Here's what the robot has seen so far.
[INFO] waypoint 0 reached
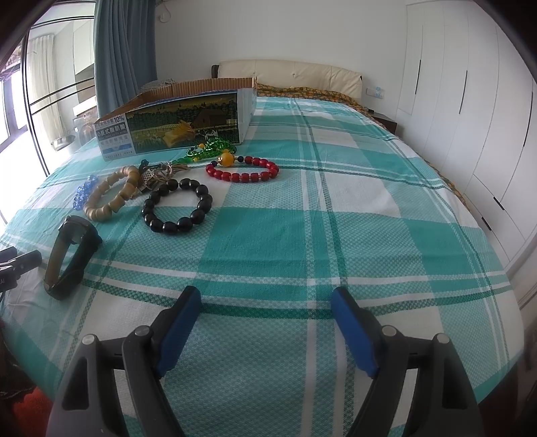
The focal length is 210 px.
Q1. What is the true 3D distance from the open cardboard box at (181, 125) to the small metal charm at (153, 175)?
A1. 11.4 cm

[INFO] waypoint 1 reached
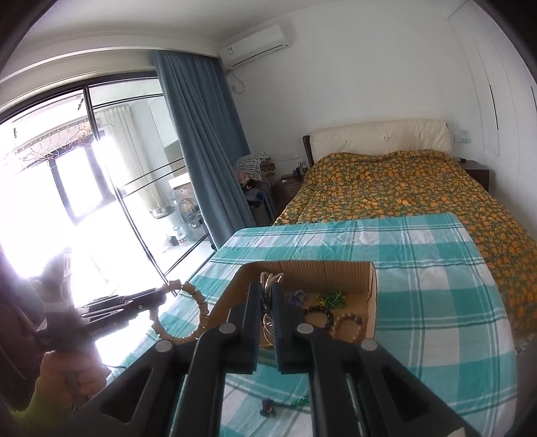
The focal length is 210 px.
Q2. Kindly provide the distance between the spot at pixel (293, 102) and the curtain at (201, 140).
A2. 119.8 cm

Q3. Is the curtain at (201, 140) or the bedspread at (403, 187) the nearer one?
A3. The bedspread

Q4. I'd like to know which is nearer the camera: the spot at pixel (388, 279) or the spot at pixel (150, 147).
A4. The spot at pixel (388, 279)

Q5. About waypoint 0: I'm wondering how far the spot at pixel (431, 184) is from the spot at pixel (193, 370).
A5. 34.5 cm

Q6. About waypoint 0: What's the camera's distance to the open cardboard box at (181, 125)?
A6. 25.6 cm

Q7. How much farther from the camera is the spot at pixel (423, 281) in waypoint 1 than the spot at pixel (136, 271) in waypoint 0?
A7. 21.5 cm

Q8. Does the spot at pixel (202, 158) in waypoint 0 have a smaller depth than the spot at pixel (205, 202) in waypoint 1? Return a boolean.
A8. True

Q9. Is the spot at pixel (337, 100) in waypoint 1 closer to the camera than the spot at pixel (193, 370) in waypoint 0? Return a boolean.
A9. False

